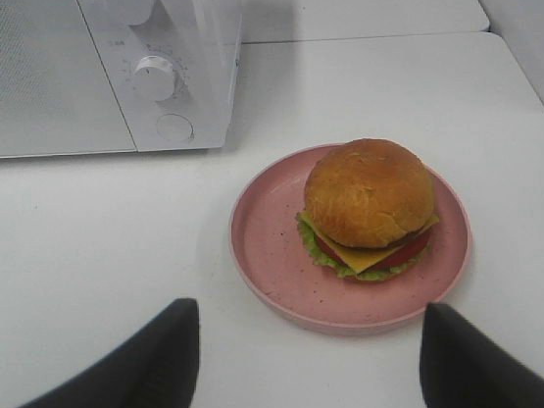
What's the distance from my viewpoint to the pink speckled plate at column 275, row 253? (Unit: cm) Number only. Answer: 42.8
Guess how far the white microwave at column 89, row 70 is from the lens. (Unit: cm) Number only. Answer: 43.4
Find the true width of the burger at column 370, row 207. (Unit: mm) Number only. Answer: 103
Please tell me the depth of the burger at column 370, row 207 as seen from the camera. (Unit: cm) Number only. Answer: 34.6
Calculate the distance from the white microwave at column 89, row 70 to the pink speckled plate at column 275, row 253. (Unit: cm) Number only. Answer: 22.9
